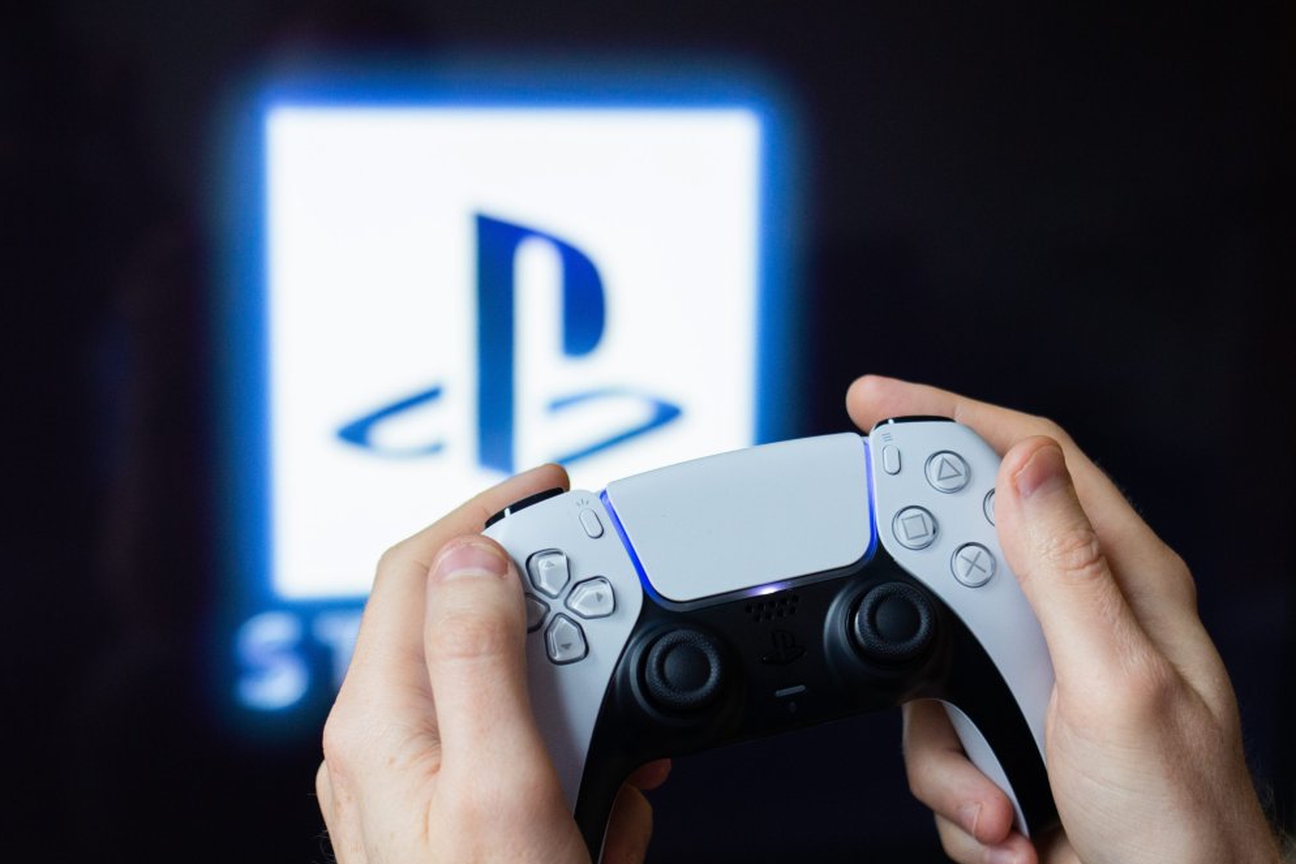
larger camera distance the spot at pixel [159, 405] or the playstation dualsense controller at [781, 610] = spot at pixel [159, 405]
range to the spot at pixel [456, 692] (centimeters) = 37.2
lens-to-spot at pixel [58, 43] distance (centimeters) = 59.5
Euclidean distance the spot at pixel [58, 43] to the playstation dualsense controller at [781, 610] (centimeters) = 34.9
real distance the spot at pixel [456, 692] to the spot at pixel [355, 327] (centimeters) = 27.1
distance camera to the spot at pixel [355, 327] (centimeters) = 61.9
